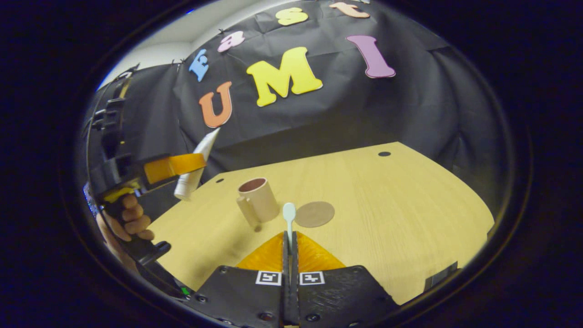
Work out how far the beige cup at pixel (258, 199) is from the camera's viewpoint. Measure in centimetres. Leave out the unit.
28.9
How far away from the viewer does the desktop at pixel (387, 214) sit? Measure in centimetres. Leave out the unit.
22.7
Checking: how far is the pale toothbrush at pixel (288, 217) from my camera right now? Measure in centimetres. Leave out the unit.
14.2
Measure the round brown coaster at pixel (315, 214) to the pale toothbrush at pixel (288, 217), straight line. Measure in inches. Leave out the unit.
6.9
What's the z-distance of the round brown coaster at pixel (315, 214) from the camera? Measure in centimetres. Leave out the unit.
30.0
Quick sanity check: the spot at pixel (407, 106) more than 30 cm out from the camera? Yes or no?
yes
